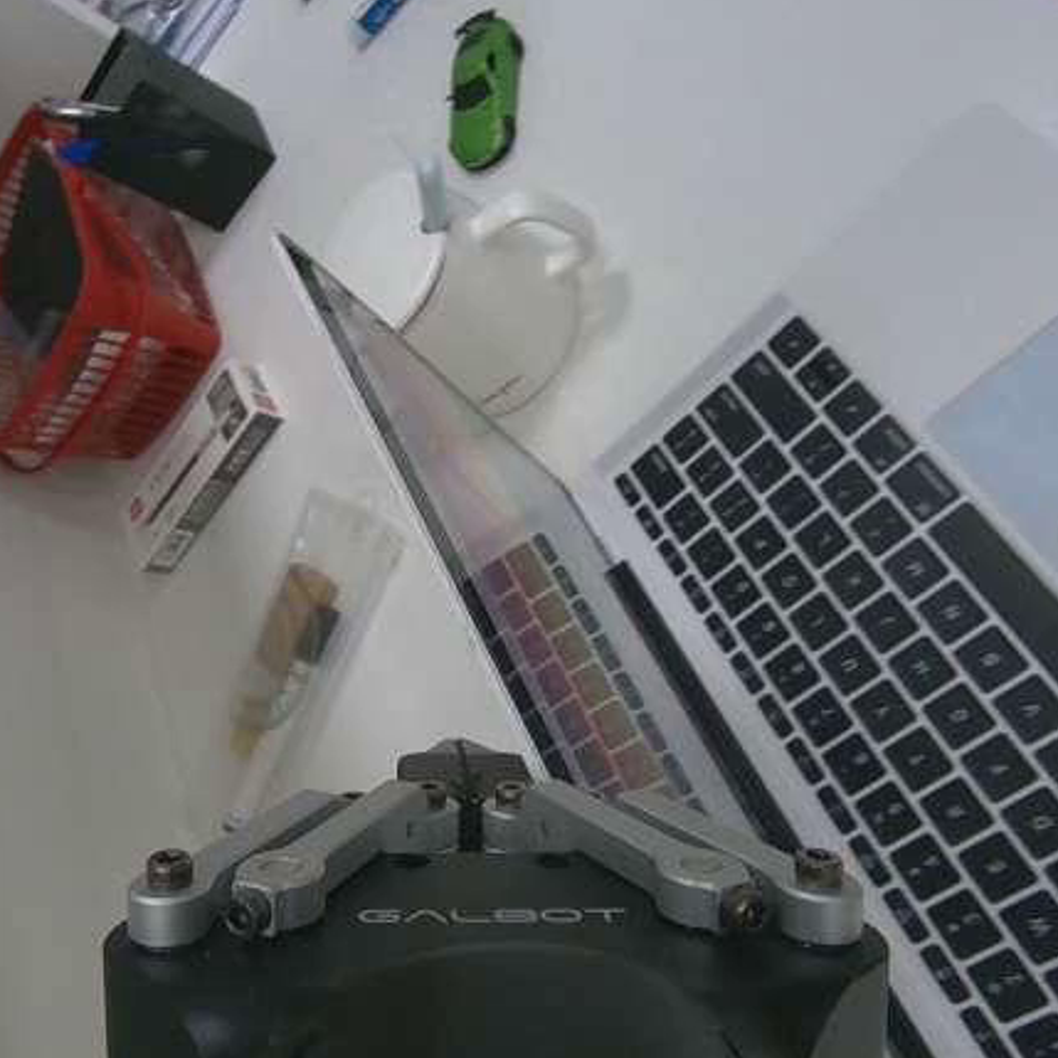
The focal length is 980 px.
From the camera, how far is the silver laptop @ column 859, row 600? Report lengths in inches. 13.4 in
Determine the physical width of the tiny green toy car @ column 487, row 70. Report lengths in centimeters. 3.5 cm
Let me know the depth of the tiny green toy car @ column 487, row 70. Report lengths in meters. 0.512 m
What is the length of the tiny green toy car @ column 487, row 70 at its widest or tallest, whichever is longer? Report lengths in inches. 3.5 in
